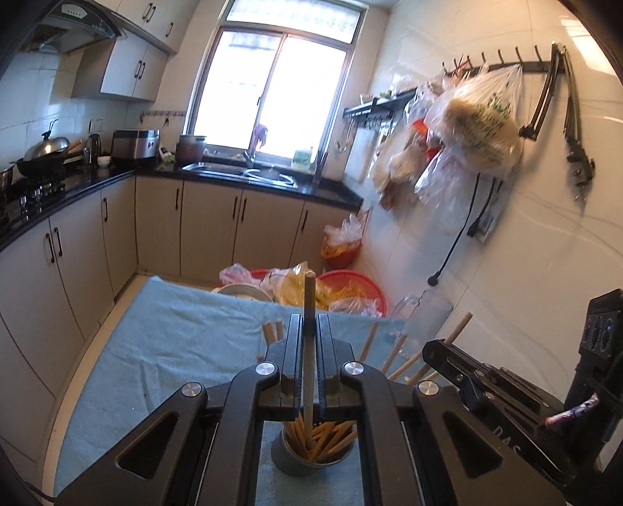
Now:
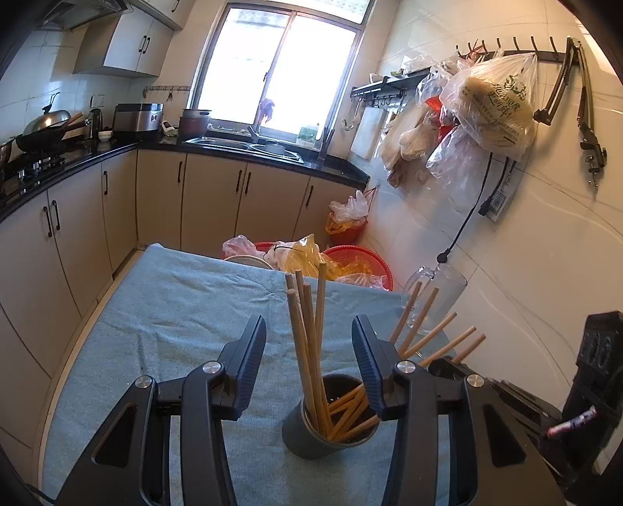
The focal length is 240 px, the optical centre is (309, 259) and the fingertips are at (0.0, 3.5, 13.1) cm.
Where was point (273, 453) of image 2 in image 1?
[263, 471]
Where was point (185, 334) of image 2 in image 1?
[183, 364]
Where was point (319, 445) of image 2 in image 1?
[301, 465]
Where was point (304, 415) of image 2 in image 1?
[285, 441]
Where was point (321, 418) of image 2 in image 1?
[303, 442]
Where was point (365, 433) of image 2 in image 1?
[342, 452]
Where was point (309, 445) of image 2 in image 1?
[292, 465]
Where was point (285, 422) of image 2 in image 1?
[273, 445]
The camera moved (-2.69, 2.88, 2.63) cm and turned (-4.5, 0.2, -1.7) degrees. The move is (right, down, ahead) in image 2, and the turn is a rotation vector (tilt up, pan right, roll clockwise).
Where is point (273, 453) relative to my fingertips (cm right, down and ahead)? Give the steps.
Same point in image 1: (263, 471)
Lens distortion: too large to triangulate
Estimated depth ≈ 20.8 cm
Right of the camera ≈ -4.2 cm
Down from the camera ≈ 22.6 cm
Offset = (right, down, depth) - fingertips = (-4.2, 22.6, 20.8) - (0.0, 3.5, 13.1) = (-4.2, 19.1, 7.7) cm
Between the fingers? no
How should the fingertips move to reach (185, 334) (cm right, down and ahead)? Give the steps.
Same point in image 1: (183, 364)
Lens distortion: too large to triangulate
Estimated depth ≈ 30.9 cm
Right of the camera ≈ -18.5 cm
Down from the camera ≈ 11.1 cm
Offset = (right, down, depth) - fingertips = (-18.5, 11.1, 30.9) - (0.0, 3.5, 13.1) = (-18.5, 7.6, 17.8) cm
Between the fingers? no
